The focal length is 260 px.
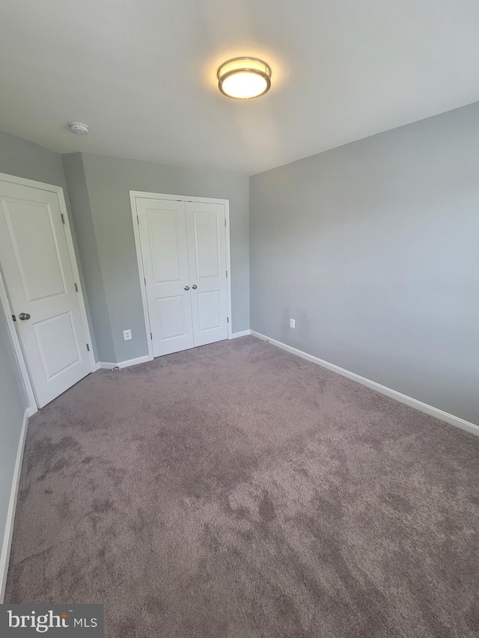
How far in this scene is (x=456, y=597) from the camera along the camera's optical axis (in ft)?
3.68

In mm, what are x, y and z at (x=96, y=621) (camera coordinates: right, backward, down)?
(-582, -1051, 1229)

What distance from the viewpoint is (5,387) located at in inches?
74.7

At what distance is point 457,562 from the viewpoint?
1.25 metres

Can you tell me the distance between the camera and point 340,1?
1.01m

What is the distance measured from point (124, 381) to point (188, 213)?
88.2 inches

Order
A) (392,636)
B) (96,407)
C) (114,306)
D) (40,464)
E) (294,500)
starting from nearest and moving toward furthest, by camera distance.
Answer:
(392,636), (294,500), (40,464), (96,407), (114,306)

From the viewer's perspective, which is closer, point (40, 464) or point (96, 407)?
point (40, 464)

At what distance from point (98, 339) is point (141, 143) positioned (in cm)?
223

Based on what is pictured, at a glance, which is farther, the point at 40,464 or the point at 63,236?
the point at 63,236

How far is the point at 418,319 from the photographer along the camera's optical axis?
227 centimetres

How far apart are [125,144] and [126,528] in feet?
9.87

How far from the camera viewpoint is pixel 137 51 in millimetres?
1258

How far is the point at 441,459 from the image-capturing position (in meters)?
1.84

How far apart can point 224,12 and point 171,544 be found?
96.4 inches

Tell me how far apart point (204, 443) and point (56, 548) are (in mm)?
991

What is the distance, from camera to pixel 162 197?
315cm

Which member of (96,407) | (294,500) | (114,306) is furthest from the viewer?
(114,306)

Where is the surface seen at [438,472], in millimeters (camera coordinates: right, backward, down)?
(1334, -1736, 1030)

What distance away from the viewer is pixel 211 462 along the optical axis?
72.7 inches

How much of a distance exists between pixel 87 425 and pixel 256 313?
271 cm

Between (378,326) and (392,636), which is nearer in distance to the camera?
(392,636)

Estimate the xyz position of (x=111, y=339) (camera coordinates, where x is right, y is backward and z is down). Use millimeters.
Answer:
(-1576, -3174, 257)
